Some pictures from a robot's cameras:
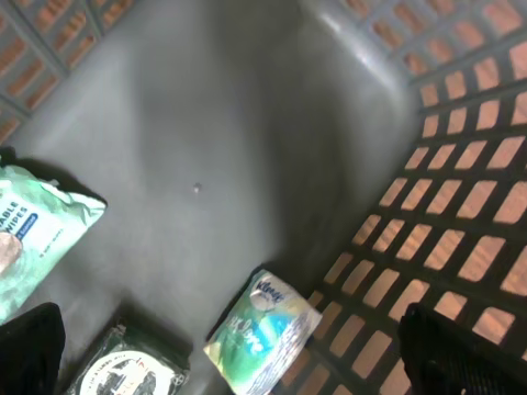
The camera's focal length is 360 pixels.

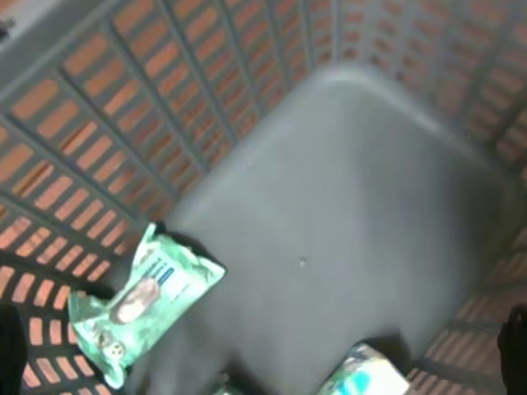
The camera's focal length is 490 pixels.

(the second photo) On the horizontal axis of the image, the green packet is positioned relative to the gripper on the left.
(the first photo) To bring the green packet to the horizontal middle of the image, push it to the right.
